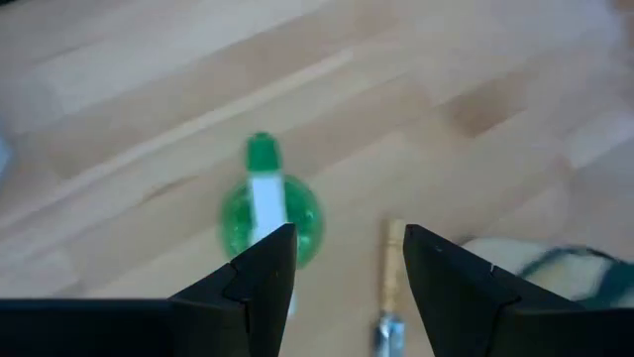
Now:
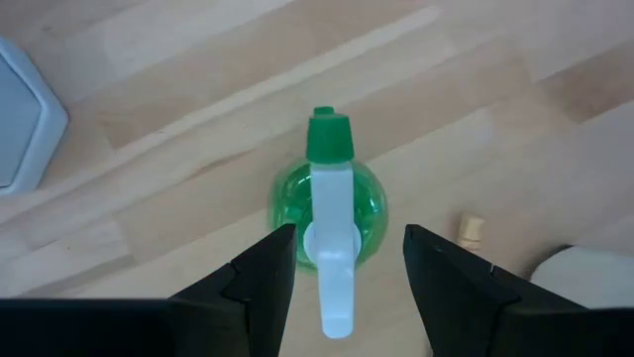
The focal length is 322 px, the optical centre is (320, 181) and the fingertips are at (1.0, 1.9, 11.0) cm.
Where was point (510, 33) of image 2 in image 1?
[413, 68]
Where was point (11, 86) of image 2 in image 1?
out of view
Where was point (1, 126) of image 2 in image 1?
out of view
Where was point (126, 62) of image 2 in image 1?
[72, 99]
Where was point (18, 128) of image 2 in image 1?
out of view
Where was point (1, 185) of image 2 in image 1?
out of view
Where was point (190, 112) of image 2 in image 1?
[137, 144]
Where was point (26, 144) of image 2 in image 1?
out of view
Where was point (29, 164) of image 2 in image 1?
out of view
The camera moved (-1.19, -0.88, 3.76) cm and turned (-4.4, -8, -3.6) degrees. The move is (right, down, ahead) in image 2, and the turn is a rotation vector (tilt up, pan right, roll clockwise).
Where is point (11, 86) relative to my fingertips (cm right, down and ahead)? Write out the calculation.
In image 1: out of view, so can't triangulate
Estimated depth ≈ 19.8 cm
Right of the camera ≈ -19.2 cm
Down from the camera ≈ -5.9 cm
From the fingertips = (right, down, depth) − fingertips = (-19.2, -5.9, 19.8) − (1.0, 1.9, 11.0) = (-20.2, -7.8, 8.8) cm
Would the fingertips close on that exact spot? no
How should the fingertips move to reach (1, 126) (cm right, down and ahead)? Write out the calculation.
In image 1: out of view, so can't triangulate
Estimated depth ≈ 18.0 cm
Right of the camera ≈ -18.0 cm
Down from the camera ≈ -3.1 cm
From the fingertips = (right, down, depth) − fingertips = (-18.0, -3.1, 18.0) − (1.0, 1.9, 11.0) = (-19.0, -5.0, 7.0) cm
Would the fingertips close on that exact spot? no
